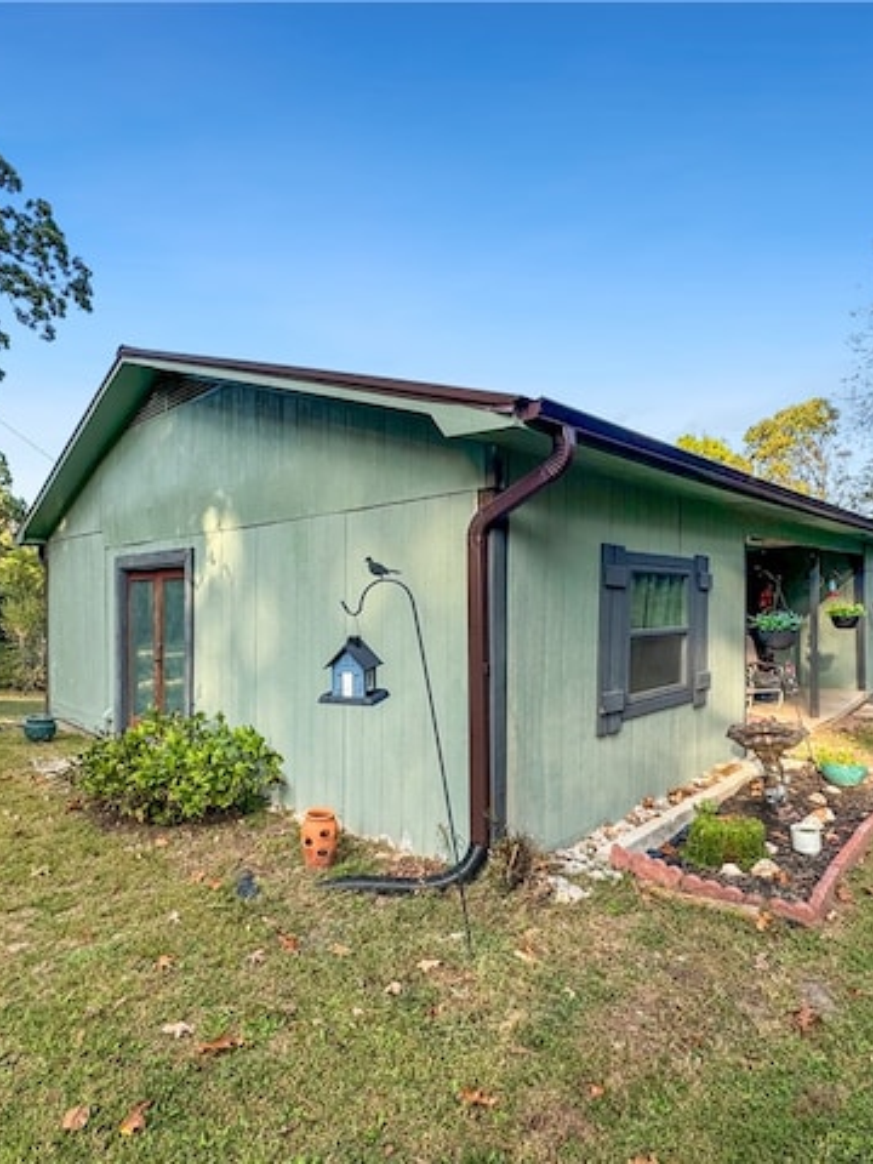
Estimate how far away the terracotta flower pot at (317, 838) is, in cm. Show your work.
Edges: (320, 807), (320, 869)
Physical span ≈ 36.6 cm
Span in pixels = 869 - 807 = 62 px
Focal length ≈ 710 px
Distance from the camera = focal length × physical span / span in pixels = 710 × 36.6 / 62 = 419.1 cm
